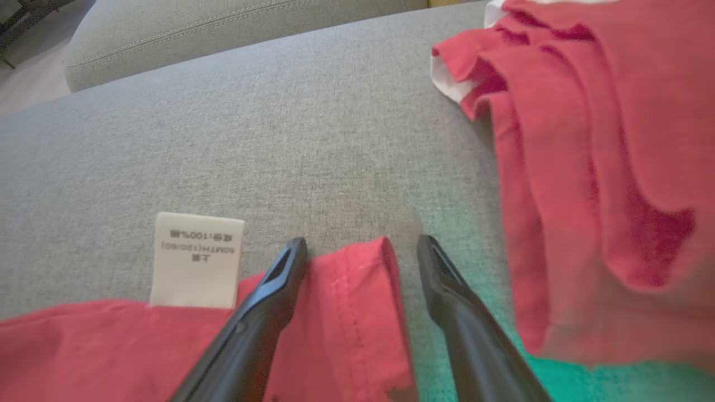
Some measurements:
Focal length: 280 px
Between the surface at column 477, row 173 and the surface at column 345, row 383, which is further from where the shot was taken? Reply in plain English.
That's the surface at column 477, row 173.

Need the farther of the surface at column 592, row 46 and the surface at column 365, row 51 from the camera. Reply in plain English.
That's the surface at column 365, row 51.

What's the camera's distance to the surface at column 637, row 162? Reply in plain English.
Estimated at 5.5 cm.

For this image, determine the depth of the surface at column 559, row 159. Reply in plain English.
It's 6.4 cm away.

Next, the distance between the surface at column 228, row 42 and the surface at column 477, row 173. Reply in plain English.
~38.8 cm

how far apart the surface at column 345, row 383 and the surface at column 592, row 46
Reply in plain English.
The distance is about 11.3 cm.

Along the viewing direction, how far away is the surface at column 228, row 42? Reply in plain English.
Roughly 34.9 cm.

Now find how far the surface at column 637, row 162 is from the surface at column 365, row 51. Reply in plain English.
Just about 15.6 cm.

